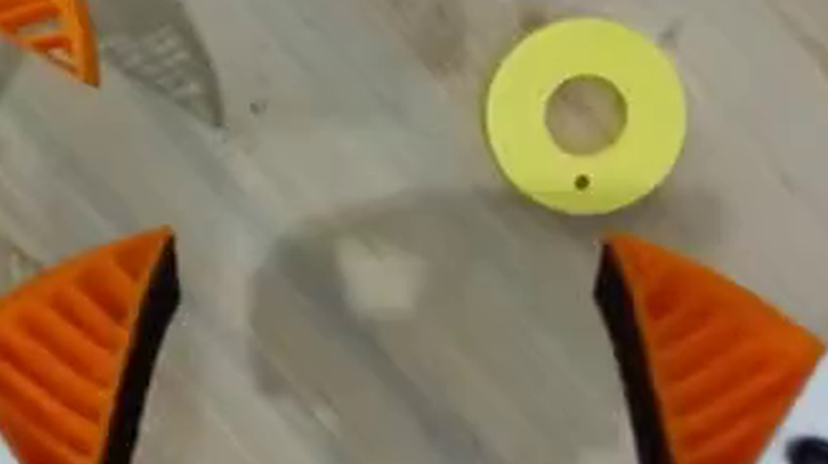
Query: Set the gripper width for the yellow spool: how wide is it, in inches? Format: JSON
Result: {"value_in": 3.5}
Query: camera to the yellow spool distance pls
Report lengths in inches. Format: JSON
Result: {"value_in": 16.8}
